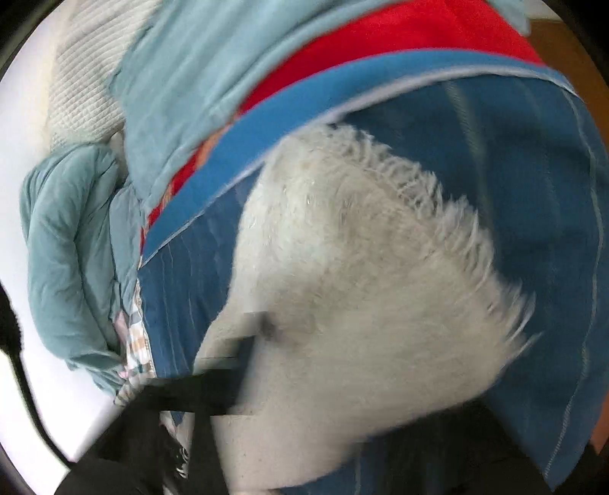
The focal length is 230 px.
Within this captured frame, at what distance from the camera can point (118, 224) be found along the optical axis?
0.365 m

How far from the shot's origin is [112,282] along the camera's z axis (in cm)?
38.0

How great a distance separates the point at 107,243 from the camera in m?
0.360

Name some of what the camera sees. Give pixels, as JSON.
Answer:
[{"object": "sleeve cuff", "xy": [380, 289]}]

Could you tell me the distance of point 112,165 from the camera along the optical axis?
0.346m

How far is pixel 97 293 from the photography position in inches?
14.95

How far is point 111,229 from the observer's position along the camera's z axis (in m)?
0.359
